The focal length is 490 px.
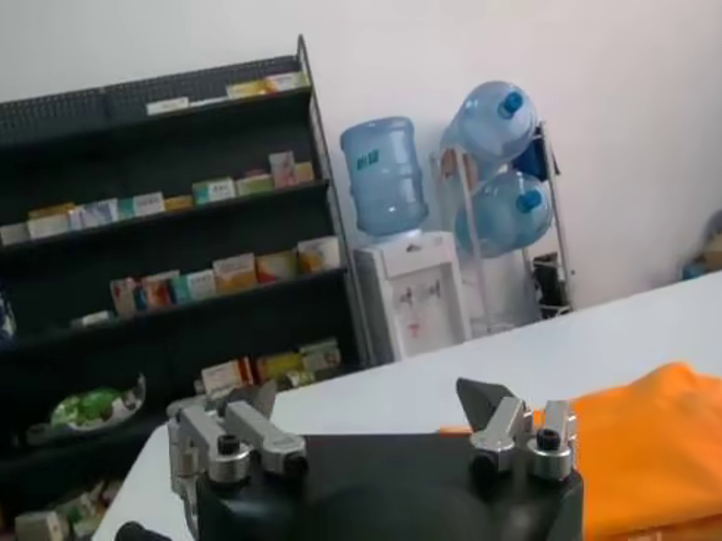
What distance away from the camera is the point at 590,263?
2175 mm

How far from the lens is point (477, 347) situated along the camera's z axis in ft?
2.217

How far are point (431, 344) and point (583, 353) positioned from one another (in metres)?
1.117

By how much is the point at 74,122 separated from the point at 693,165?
2.581 metres

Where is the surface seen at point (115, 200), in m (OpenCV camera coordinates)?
(-0.807, -0.229, 1.565)

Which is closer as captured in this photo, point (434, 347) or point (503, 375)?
point (503, 375)

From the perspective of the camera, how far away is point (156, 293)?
5.652ft

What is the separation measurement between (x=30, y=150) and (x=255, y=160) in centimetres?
71.9

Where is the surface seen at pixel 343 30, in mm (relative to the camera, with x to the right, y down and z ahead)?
(-69, -917, 1860)

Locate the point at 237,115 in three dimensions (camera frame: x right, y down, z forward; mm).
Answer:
(-427, -534, 1667)

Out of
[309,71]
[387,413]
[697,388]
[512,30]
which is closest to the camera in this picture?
[697,388]

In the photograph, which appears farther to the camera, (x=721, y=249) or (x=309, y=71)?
(x=721, y=249)

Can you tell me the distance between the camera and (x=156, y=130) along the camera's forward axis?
63.40 inches

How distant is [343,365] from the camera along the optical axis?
1.802 metres

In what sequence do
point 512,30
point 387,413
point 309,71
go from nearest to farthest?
point 387,413 < point 309,71 < point 512,30

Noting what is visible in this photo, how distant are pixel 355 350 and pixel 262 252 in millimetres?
525

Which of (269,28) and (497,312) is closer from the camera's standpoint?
(269,28)

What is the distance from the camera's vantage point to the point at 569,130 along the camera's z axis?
6.887 feet

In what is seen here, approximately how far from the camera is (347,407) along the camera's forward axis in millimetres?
563

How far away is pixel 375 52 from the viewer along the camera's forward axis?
1.894m

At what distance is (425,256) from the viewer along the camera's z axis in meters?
1.611

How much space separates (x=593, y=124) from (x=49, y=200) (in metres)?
2.179

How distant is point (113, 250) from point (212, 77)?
2.385 ft
